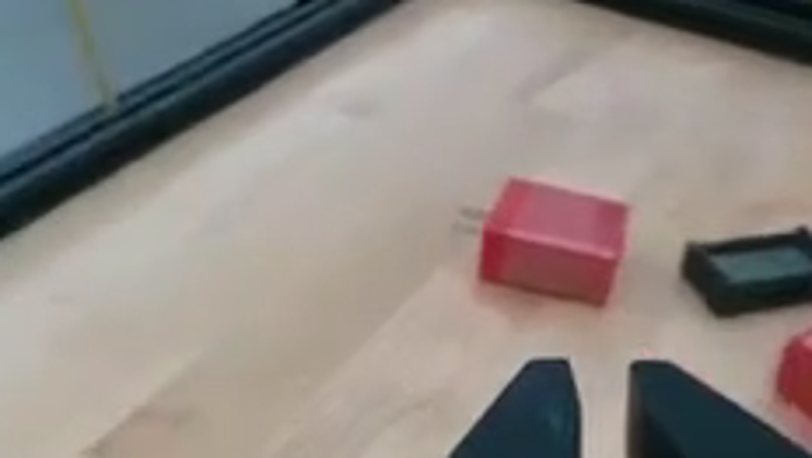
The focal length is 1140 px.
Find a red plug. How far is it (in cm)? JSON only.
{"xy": [558, 229], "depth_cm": 46.8}
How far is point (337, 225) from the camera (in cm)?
49.9
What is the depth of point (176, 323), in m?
0.43
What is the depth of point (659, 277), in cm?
48.9
